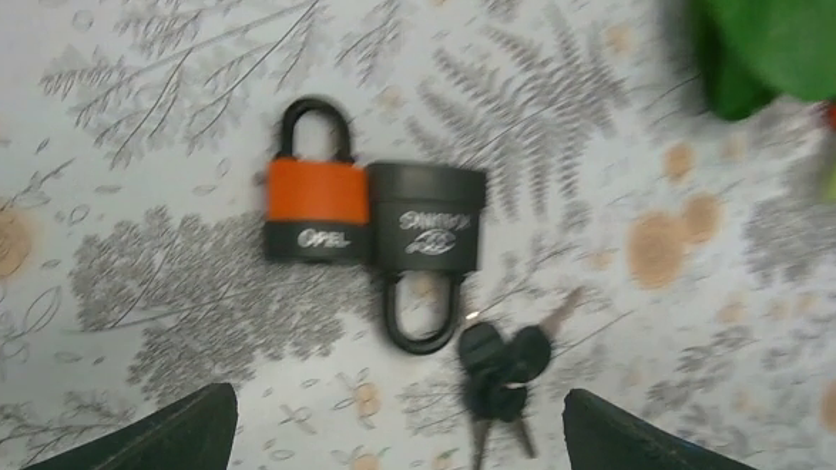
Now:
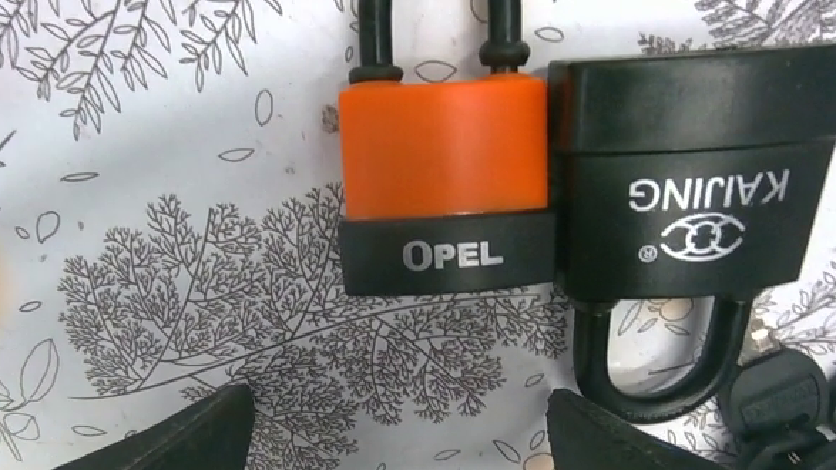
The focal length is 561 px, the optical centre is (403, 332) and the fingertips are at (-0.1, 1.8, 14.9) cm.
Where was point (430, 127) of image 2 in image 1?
[314, 180]
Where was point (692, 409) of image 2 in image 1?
[442, 345]
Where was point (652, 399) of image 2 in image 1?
[423, 341]
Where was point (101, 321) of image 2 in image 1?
[98, 278]
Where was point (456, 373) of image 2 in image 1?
[317, 327]
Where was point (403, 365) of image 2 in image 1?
[286, 320]
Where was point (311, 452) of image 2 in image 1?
[224, 378]
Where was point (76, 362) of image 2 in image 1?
[72, 305]
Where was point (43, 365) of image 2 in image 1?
[47, 305]
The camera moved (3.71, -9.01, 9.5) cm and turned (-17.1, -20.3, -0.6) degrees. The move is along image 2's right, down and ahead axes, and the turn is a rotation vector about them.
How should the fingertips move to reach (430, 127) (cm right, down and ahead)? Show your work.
Match in image 1: (314, 180)
Lens distortion: small
Without the rotation = (314, 180) rotated by (17.1, 20.3, 0.6) degrees = (521, -26)
Disparity in y = -26 - 127 = -153 px
Pixels from centre = -26 - 332 = -358 px
Depth = (focal length · move down - pixels from centre · move ahead) / disparity = (561 · (-9.01) - (-358) · 9.5) / (-153) = (-5054.61 - (-3401)) / (-153) = -1653.61 / (-153) = 10.8 cm
Right of the camera = (x - centre x) · depth / focal length = (430 - 403) · 10.8 / 561 = 0.5 cm
Down from the camera = (y - centre y) · depth / focal length = (127 - 332) · 10.8 / 561 = -3.9 cm
Offset = (right, down, depth) - fingertips = (0.5, -3.9, 10.8) - (-0.1, 1.8, 14.9) = (0.6, -5.7, -4.1) cm
Would the fingertips close on that exact spot? no
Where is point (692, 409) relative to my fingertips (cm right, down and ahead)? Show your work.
Match in image 1: (442, 345)
Lens distortion: small
Without the rotation = (442, 345) rotated by (17.1, 20.3, 0.6) degrees = (665, 166)
Disparity in y = 166 - 409 = -243 px
Pixels from centre = 166 - 332 = -166 px
Depth = (focal length · move down - pixels from centre · move ahead) / disparity = (561 · (-9.01) - (-166) · 9.5) / (-243) = (-5054.61 - (-1577)) / (-243) = -3477.61 / (-243) = 14.3 cm
Right of the camera = (x - centre x) · depth / focal length = (692 - 403) · 14.3 / 561 = 7.4 cm
Down from the camera = (y - centre y) · depth / focal length = (409 - 332) · 14.3 / 561 = 2.0 cm
Offset = (right, down, depth) - fingertips = (7.4, 2.0, 14.3) - (-0.1, 1.8, 14.9) = (7.5, 0.2, -0.6) cm
Would the fingertips close on that exact spot? no
